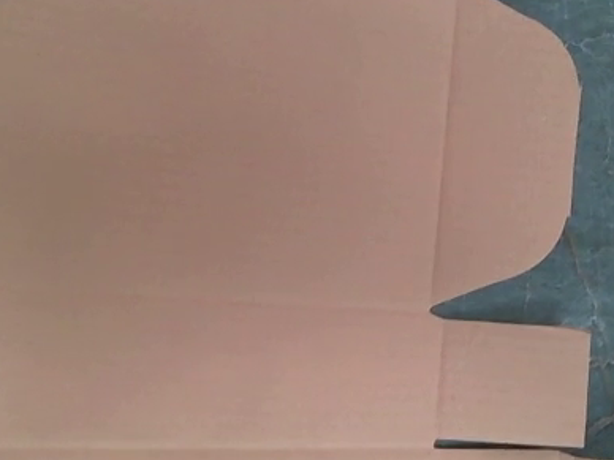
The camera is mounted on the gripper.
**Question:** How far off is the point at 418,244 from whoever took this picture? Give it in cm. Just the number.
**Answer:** 18.9

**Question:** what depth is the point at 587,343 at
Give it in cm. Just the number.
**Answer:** 20.4

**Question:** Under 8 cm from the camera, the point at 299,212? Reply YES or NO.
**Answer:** NO

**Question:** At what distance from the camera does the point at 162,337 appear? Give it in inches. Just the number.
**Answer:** 6.4

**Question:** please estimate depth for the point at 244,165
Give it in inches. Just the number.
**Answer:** 6.8

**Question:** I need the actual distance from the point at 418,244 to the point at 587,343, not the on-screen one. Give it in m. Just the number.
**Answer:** 0.068

